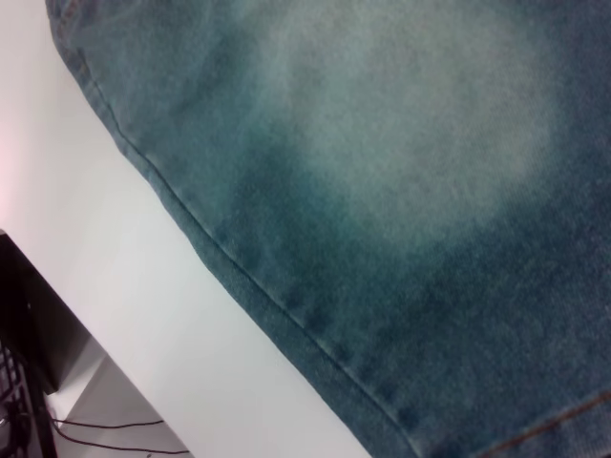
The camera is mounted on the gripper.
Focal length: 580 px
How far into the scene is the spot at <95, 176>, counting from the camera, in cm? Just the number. 37.6
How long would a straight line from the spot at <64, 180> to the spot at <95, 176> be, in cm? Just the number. 3.3
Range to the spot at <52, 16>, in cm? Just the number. 43.6
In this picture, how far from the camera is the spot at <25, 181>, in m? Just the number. 0.424
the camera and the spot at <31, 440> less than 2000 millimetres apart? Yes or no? yes
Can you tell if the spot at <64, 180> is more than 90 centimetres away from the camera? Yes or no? no
